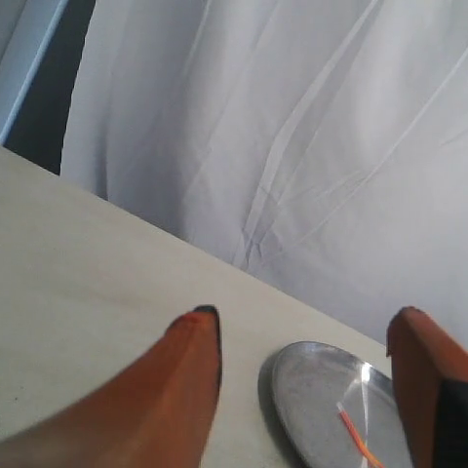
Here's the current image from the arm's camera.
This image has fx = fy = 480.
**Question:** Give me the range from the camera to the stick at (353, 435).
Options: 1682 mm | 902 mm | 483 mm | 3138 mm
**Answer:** 483 mm

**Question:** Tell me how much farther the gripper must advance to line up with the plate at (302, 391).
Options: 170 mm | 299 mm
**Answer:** 299 mm

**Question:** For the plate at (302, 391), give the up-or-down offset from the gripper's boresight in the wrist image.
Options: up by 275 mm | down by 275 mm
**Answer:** down by 275 mm

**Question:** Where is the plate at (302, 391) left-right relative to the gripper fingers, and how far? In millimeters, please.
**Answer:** left by 5 mm

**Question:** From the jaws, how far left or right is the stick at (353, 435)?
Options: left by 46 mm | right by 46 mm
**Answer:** right by 46 mm

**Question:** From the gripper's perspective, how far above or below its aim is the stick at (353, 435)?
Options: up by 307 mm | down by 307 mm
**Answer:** down by 307 mm

